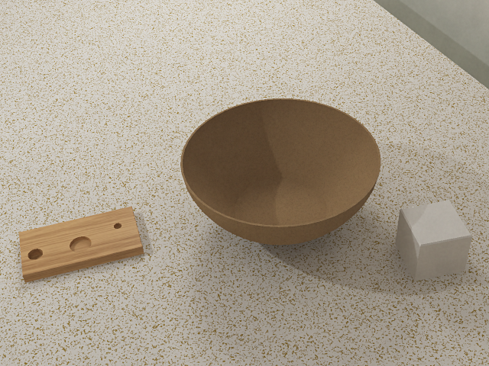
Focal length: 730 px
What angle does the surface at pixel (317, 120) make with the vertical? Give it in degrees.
22

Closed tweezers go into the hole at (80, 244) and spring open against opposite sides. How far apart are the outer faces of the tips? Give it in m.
0.02

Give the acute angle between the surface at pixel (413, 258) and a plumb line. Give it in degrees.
0

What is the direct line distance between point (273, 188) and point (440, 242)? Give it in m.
0.16

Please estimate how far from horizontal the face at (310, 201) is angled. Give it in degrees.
0

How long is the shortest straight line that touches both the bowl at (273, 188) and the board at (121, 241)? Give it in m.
0.06

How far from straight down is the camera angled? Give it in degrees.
48

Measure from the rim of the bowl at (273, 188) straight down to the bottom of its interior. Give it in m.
0.06

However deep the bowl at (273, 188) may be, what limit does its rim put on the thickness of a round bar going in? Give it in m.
0.15

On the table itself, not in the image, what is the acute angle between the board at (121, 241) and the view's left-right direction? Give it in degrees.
17

